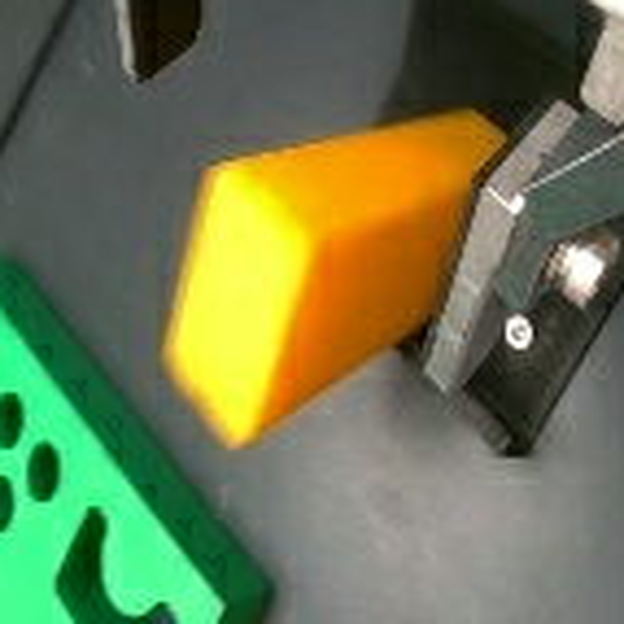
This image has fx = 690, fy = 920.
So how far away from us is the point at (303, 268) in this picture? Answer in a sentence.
It's about 16.1 centimetres away.
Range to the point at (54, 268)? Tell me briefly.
About 39.9 centimetres.
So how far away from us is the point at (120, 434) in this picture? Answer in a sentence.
Its depth is about 33.5 centimetres.
